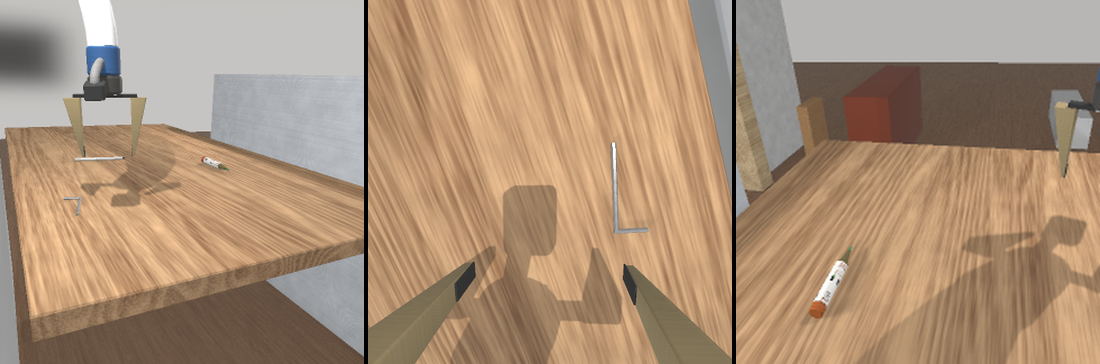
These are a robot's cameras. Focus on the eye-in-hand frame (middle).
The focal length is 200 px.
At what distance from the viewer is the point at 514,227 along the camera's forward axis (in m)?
0.199

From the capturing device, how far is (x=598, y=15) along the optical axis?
162mm

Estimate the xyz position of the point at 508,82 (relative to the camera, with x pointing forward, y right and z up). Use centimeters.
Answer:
(17.9, -3.7, 8.7)

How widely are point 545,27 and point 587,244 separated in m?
0.196

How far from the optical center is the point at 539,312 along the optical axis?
211 mm

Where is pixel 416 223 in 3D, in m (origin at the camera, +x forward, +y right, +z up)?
(0.211, -0.134, -0.043)

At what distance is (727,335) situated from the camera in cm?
19.0

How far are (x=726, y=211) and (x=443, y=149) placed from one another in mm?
270

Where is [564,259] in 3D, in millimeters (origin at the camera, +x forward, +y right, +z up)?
(198, 15, -78)

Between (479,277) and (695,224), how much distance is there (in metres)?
0.220

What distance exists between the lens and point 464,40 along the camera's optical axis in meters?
0.178

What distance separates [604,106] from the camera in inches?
6.76

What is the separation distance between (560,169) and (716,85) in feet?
0.578

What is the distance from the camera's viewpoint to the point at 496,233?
20.2 cm

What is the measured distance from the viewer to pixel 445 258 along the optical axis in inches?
8.41

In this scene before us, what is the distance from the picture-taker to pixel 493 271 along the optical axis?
209mm
